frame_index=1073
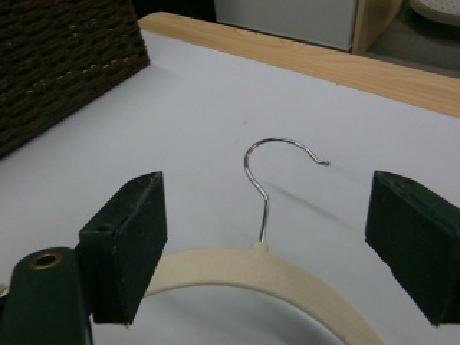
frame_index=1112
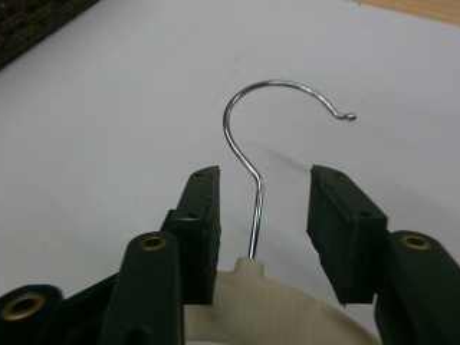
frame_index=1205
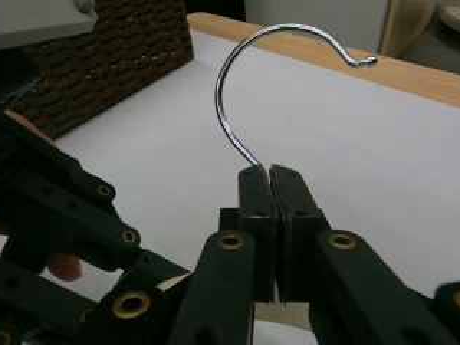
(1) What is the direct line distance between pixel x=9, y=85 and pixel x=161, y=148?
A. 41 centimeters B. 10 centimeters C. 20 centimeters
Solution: C
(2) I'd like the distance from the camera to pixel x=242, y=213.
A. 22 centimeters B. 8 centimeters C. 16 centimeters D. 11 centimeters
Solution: B
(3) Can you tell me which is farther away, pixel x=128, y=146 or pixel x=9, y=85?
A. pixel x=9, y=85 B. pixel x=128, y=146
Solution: B
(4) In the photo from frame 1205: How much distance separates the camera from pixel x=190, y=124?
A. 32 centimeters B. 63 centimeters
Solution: A
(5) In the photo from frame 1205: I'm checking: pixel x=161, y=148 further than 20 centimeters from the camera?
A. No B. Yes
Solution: B
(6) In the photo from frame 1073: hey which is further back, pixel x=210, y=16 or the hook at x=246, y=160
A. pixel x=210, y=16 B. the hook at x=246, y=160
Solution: A
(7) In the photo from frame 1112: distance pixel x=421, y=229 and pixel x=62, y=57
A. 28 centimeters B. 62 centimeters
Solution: A
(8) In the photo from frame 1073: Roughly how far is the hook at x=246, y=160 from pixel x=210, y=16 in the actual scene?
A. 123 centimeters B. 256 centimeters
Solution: A
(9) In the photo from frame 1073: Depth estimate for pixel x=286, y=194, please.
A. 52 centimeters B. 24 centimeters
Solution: B
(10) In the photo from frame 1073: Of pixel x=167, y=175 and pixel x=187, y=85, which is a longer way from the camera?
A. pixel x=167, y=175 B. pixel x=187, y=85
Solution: B
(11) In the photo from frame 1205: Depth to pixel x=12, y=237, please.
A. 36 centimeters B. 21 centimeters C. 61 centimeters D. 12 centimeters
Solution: D
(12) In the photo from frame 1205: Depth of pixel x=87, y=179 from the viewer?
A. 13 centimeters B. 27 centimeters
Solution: A
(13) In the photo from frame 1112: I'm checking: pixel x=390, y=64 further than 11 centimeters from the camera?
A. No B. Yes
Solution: B
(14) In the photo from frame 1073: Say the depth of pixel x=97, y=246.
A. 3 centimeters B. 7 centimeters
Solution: B
